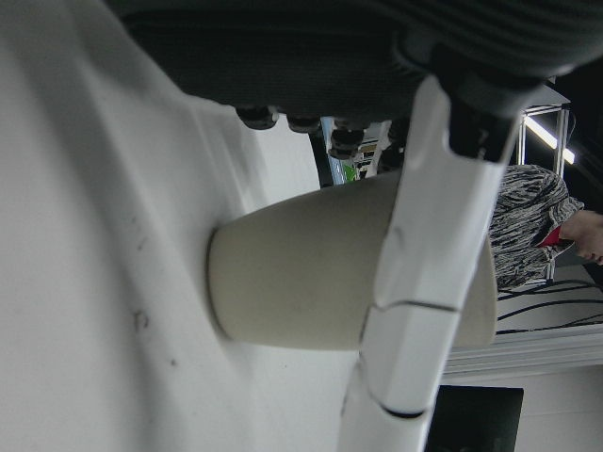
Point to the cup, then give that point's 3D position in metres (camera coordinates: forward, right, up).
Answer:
(301, 277), at (0.156, 0.000, -0.019)

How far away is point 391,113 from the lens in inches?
3.94

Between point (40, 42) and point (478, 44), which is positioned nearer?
point (478, 44)

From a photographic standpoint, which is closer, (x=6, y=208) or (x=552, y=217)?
(x=6, y=208)

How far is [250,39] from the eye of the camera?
0.266 feet

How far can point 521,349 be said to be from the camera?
2.193ft

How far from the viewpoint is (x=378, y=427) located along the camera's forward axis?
100 millimetres

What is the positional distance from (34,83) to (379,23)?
7.9cm

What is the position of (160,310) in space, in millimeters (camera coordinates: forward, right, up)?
(139, -45, -28)

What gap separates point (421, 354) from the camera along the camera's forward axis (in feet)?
0.29

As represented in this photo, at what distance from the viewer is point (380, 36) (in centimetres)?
7.7

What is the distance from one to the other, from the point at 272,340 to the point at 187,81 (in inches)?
4.35

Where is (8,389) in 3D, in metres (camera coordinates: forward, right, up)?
(0.082, -0.055, -0.031)

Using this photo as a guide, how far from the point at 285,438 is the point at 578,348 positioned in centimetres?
58.6

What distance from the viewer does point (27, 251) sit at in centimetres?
9.1

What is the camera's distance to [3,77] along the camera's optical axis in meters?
0.09

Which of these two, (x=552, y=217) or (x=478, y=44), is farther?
(x=552, y=217)

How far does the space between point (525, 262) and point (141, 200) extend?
63.15 inches
